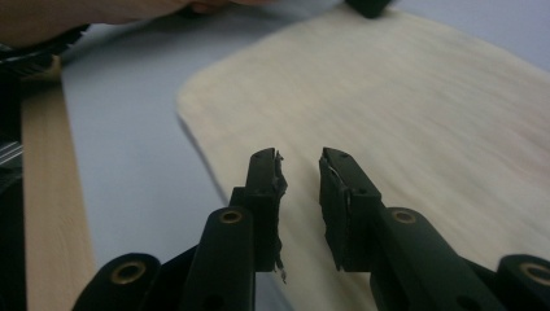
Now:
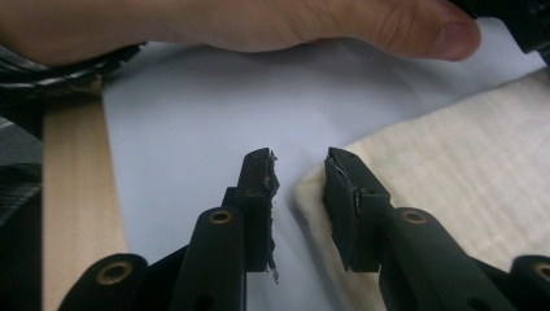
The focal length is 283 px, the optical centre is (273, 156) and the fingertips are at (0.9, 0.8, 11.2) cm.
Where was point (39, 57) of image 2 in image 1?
[5, 39]
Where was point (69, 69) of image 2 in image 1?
[29, 50]
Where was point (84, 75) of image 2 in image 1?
[41, 54]
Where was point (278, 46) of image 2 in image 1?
[169, 9]
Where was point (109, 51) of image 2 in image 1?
[57, 34]
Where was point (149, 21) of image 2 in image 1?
[74, 1]
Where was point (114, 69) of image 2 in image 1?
[64, 50]
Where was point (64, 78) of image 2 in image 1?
[25, 56]
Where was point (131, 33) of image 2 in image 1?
[66, 14]
